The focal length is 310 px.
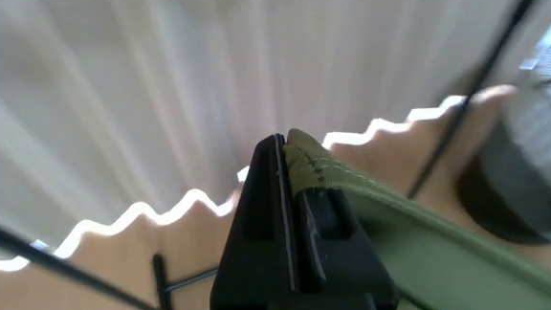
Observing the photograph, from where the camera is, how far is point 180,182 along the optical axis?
1063mm

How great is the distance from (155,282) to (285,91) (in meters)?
0.711

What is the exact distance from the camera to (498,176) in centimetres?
91.2

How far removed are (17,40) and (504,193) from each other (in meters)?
1.220

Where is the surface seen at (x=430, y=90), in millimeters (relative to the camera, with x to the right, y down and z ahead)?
(576, -242, 1206)

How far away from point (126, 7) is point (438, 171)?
1129 mm

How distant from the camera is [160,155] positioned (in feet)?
3.055

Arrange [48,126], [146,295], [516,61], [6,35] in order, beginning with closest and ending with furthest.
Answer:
[6,35], [48,126], [146,295], [516,61]

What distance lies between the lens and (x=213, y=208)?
1.130 meters

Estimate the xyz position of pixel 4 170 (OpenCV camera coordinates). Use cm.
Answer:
(-69.3, 4.0, 76.1)

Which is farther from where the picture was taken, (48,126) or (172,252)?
(172,252)

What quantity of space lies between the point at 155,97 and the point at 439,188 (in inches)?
39.25

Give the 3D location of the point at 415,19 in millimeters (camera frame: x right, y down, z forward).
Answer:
(393, -384, 911)

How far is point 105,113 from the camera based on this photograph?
73.8cm

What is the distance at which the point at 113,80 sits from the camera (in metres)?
0.695

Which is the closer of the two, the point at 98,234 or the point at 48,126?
the point at 48,126

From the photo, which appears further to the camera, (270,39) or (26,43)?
(270,39)

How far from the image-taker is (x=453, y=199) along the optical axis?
3.670ft

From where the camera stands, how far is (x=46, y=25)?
0.557 m

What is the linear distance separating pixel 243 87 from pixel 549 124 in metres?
0.743

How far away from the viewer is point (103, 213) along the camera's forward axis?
1.019 metres

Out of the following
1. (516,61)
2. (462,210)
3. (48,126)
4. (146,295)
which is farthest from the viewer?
(516,61)

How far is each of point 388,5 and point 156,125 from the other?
69.7 cm
